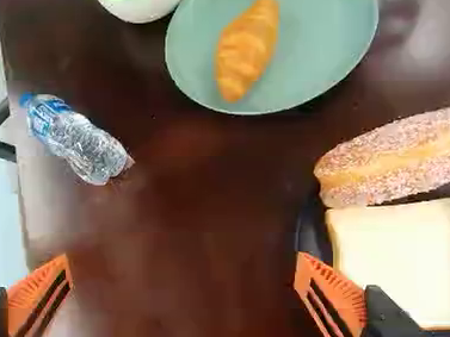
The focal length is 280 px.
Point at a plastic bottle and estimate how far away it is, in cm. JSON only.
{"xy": [75, 141], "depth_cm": 34.1}
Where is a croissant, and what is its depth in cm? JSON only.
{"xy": [246, 47], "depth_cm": 32.4}
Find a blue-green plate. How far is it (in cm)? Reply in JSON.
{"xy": [331, 6], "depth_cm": 34.2}
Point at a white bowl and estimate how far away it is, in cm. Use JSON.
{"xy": [145, 1], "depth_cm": 38.0}
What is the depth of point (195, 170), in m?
0.34
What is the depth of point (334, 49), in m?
0.33
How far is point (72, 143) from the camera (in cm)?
34.2
